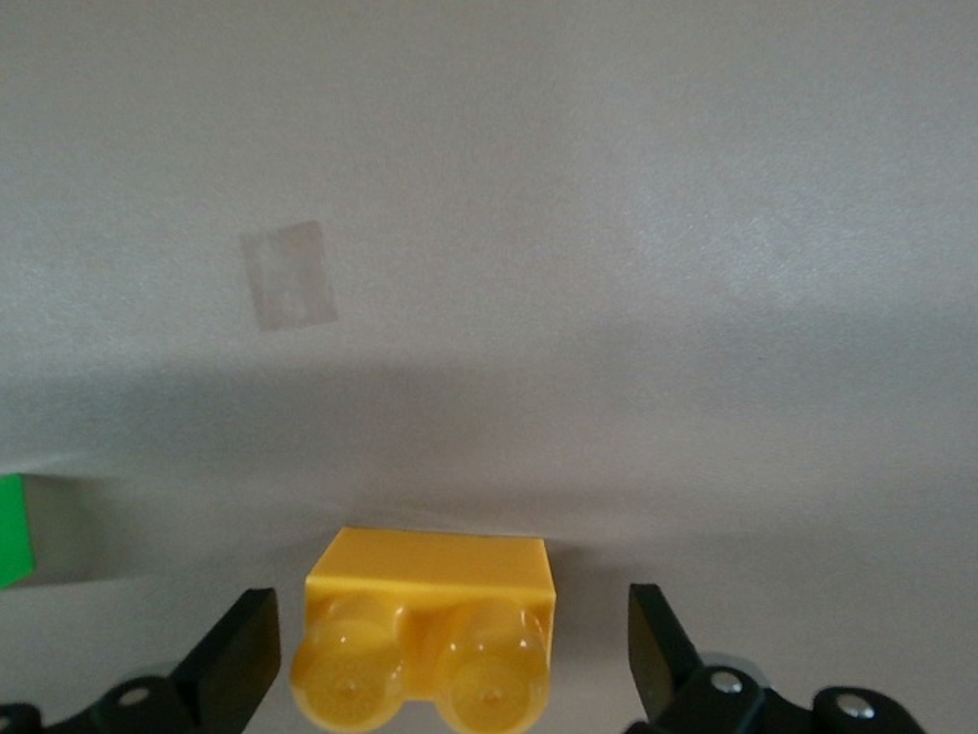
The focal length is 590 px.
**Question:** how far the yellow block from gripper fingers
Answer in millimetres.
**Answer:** 18 millimeters.

